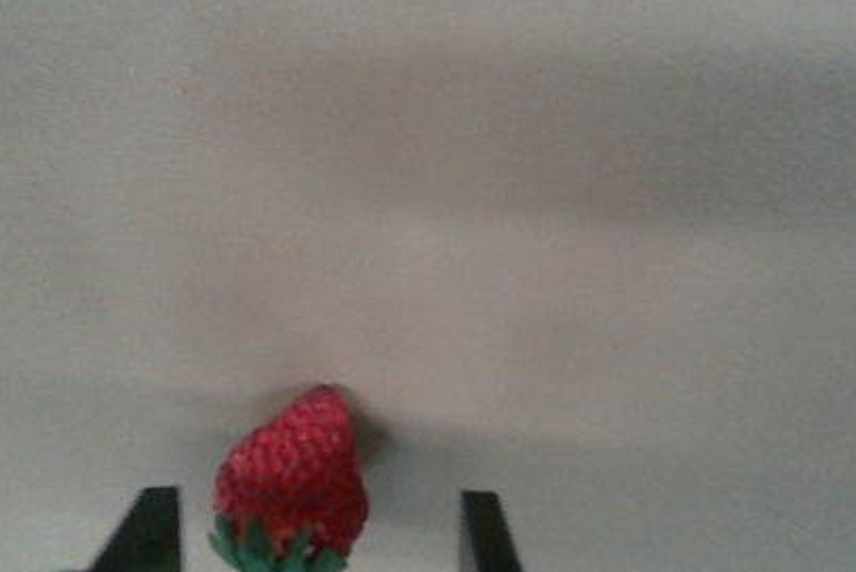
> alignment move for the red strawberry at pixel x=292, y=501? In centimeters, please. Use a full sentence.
The end effector points straight at the red strawberry at pixel x=292, y=501 after shifting 0.6 cm left and 1.1 cm up.
